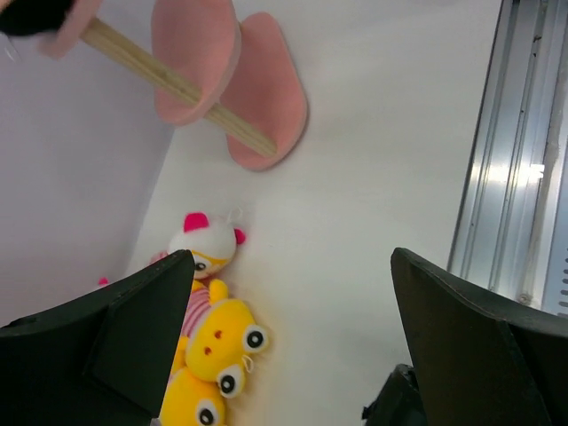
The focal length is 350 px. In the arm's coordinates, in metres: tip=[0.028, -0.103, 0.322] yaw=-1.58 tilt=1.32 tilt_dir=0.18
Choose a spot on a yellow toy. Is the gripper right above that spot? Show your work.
Yellow toy: at (222, 328)
Where the gripper would land: (468, 315)
Gap right in the picture ≈ -0.300 m
Gap up in the picture ≈ -0.005 m
Picture right, in the arm's axes = (cos(yaw), sin(yaw)) = (cos(-1.58), sin(-1.58)) = (-0.009, -1.000)
Picture up, in the arm's axes = (-sin(yaw), cos(yaw)) = (1.000, -0.009)
Move = gap right × picture right + gap up × picture up = -0.300 × (-0.009, -1.000) + (-0.005) × (1.000, -0.009) = (-0.002, 0.300) m
Target = tip + move = (0.028, -0.103) + (-0.002, 0.300) = (0.026, 0.197) m
Distance to move = √((-0.002)² + 0.300²) = 0.300 m
Lined up (within 0.02 m)? 0.300 ≥ 0.02, so no
